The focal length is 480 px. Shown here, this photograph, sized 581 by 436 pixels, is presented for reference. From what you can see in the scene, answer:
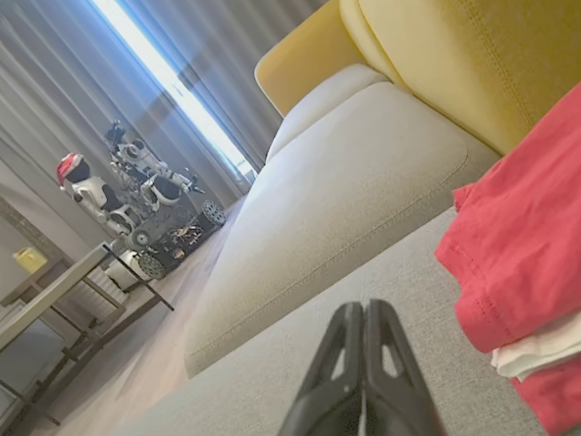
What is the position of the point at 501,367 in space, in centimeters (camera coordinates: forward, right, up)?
(19.2, 9.0, -6.4)

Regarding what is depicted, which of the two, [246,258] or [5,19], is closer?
[246,258]

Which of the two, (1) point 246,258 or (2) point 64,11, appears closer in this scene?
(1) point 246,258

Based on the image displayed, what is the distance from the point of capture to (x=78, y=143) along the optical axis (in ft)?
13.221

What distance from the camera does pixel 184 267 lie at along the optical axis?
3.295 metres

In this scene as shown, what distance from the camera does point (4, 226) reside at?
3.578 m

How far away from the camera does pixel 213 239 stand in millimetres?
3458

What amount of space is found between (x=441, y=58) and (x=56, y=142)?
392.3 cm

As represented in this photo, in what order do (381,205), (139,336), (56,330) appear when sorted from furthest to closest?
1. (56,330)
2. (139,336)
3. (381,205)

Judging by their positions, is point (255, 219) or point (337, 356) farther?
point (255, 219)

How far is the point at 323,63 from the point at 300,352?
103.87 inches

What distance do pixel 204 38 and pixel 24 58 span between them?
131.3 cm

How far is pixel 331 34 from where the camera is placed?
275.9cm

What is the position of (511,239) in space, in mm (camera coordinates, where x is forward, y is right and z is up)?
(233, 112, -10)

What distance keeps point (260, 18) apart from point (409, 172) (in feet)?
10.734

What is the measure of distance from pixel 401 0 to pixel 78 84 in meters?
3.647

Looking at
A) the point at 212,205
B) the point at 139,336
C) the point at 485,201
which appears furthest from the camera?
the point at 212,205

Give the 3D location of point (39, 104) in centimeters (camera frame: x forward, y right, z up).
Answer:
(396.8, -183.2, 81.9)

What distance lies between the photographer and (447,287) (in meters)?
0.304

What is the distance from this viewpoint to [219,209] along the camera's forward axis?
376.5 centimetres

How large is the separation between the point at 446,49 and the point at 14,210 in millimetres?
3553

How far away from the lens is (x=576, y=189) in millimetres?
202

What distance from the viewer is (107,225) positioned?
12.745 ft
